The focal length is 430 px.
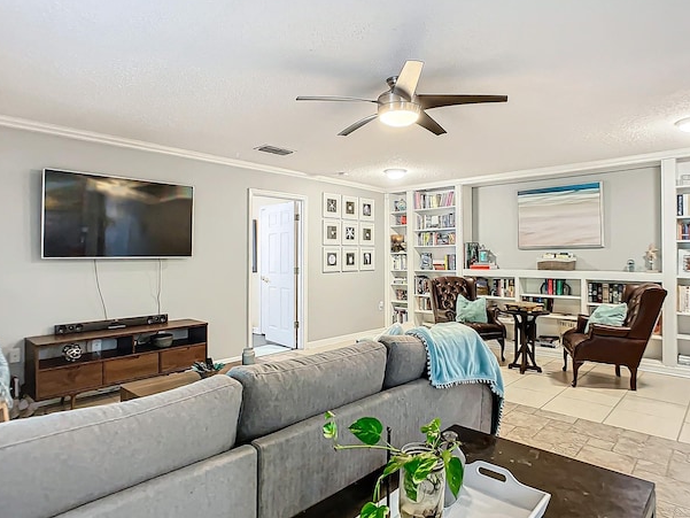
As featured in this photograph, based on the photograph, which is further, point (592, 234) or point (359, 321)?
point (359, 321)

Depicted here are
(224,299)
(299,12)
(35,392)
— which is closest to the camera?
(299,12)

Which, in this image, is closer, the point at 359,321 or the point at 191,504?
the point at 191,504

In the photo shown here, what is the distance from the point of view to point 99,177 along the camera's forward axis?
394 centimetres

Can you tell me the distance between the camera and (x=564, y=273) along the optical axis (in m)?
5.27

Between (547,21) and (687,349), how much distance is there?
4.37 m

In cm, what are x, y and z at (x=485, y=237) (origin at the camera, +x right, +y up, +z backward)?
(207, 32, -638)

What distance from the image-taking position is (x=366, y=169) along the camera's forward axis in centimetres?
548

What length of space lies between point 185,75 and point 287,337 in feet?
13.1

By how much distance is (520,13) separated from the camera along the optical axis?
198cm

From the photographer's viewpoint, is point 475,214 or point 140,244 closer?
point 140,244

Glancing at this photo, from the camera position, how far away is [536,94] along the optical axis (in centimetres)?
294

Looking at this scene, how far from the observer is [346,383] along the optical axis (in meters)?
1.65

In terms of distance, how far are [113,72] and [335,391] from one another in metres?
2.36

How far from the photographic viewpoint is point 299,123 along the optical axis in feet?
11.8

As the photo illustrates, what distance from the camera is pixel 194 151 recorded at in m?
4.61

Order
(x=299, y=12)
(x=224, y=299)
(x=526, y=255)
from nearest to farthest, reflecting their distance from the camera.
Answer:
(x=299, y=12)
(x=224, y=299)
(x=526, y=255)

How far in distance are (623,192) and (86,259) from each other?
19.1 ft

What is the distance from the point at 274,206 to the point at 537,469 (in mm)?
5290

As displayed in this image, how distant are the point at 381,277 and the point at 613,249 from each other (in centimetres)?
326

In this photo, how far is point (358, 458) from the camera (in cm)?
161

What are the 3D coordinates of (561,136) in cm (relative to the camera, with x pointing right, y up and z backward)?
(199, 113, -395)

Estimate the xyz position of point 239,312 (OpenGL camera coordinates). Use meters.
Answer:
(-1.25, -0.64, -5.16)
